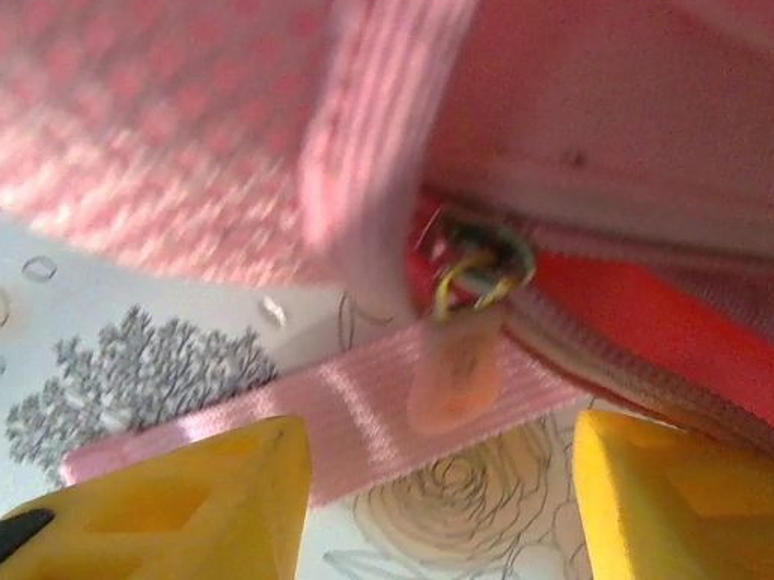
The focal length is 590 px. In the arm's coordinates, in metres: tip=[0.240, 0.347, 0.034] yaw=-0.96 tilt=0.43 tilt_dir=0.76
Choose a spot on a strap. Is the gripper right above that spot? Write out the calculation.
Strap: at (342, 421)
Where the gripper would land: (447, 408)
Error right in the picture ≈ -0.021 m
Error up in the picture ≈ -0.004 m
Picture right, in the arm's axes = (cos(yaw), sin(yaw)) = (cos(-0.96), sin(-0.96)) = (0.574, -0.819)
Picture up, in the arm's axes = (-sin(yaw), cos(yaw)) = (0.819, 0.574)
Move = error right * picture right + error up * picture up = -0.021 * (0.574, -0.819) + (-0.004) * (0.819, 0.574) = (-0.015, 0.015) m
New position = tip + move = (0.240, 0.347) + (-0.015, 0.015) = (0.225, 0.362) m
Length of the move = sqrt((-0.015)^2 + 0.015^2) = 0.021 m
Lined up (within 0.02 m)? 0.021 >= 0.02, so no
